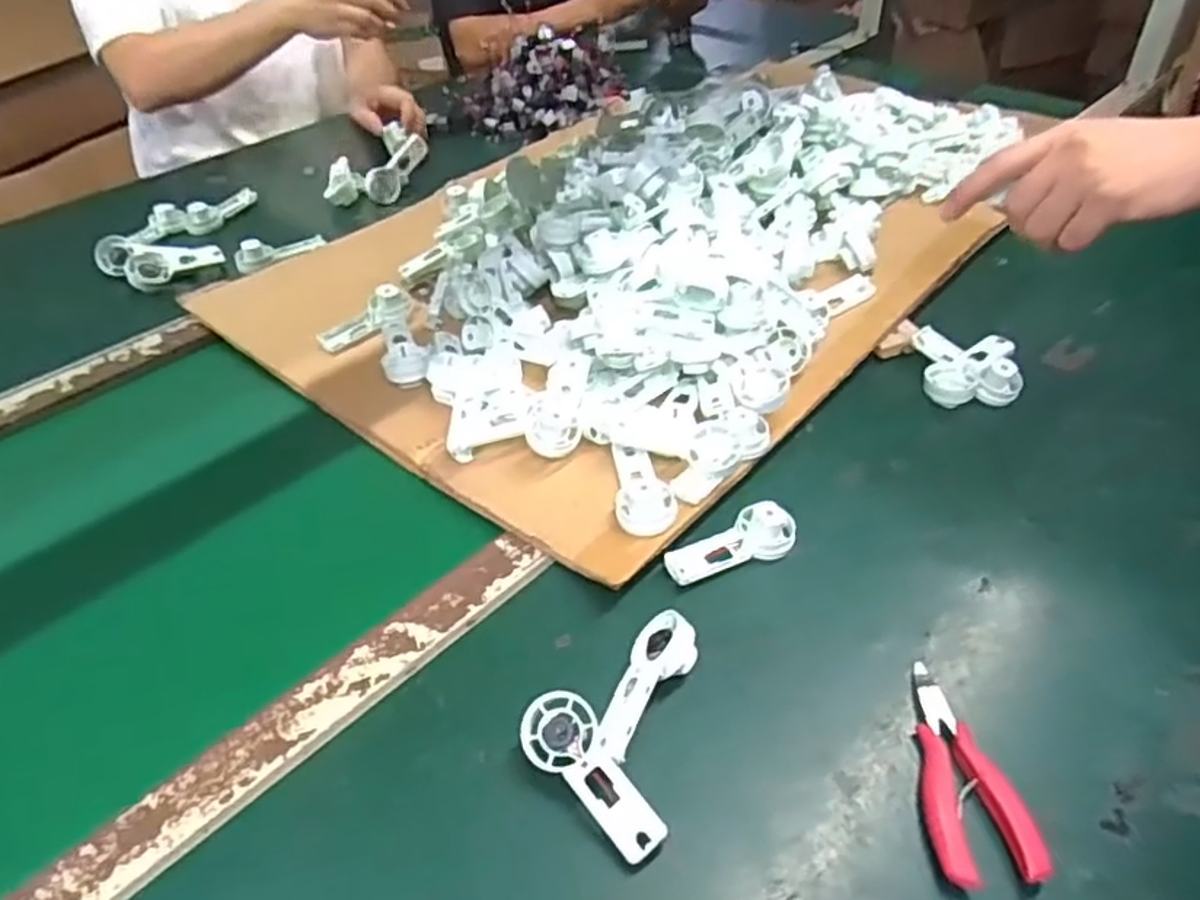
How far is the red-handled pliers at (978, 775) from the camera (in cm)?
44.6
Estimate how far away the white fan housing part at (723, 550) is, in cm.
55.8
